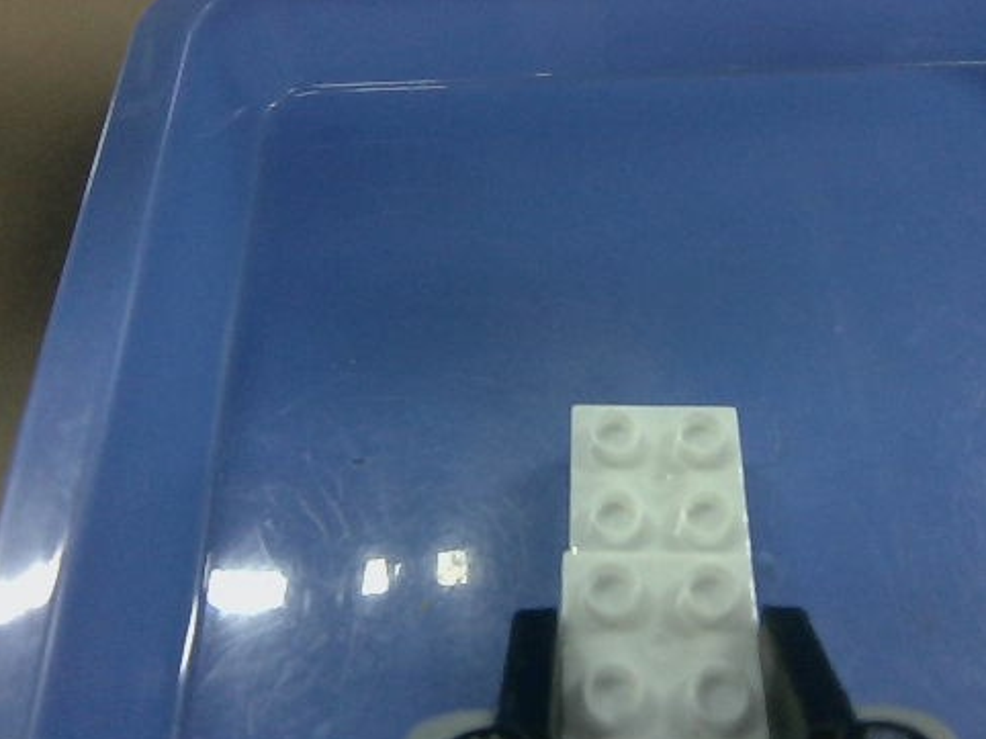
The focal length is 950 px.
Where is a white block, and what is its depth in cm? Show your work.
Pixel: (659, 674)
Edge pixels: (563, 593), (753, 593)
Apparent span = 753 - 563 = 190 px
Actual span ≈ 3.1 cm
Depth = focal length * actual span / apparent span = 950 * 3.1 / 190 = 15.5 cm
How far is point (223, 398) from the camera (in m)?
0.204
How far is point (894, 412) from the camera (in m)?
0.208
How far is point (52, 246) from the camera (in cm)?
23.0
